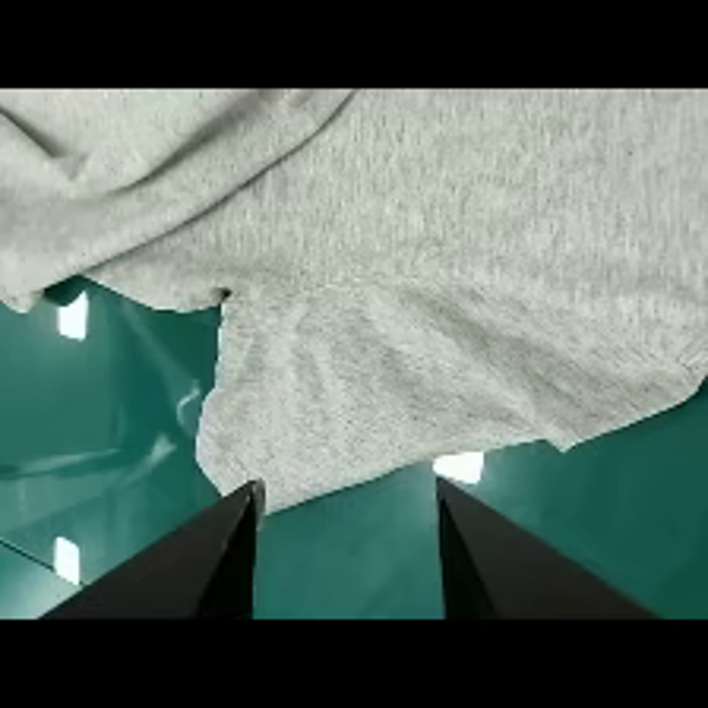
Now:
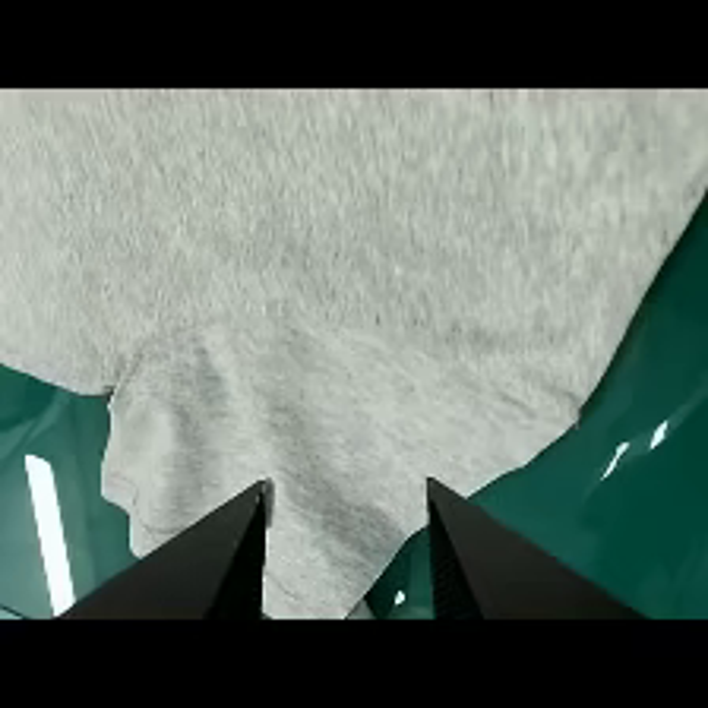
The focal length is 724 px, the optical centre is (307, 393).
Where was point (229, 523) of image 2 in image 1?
on the gripper
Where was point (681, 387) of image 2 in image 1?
out of view
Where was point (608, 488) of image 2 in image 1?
out of view
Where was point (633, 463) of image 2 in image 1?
out of view
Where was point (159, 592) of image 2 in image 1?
on the gripper
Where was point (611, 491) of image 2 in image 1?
out of view
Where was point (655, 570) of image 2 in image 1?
out of view
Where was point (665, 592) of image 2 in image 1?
out of view
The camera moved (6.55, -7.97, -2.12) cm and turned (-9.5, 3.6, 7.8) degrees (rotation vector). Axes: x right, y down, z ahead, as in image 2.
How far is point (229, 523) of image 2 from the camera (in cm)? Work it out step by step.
Match in image 1: it moves with the camera, so can't triangulate
Estimated depth ≈ 14.0 cm
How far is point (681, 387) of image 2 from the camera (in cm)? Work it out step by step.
Match in image 1: out of view, so can't triangulate
Estimated depth ≈ 23.9 cm
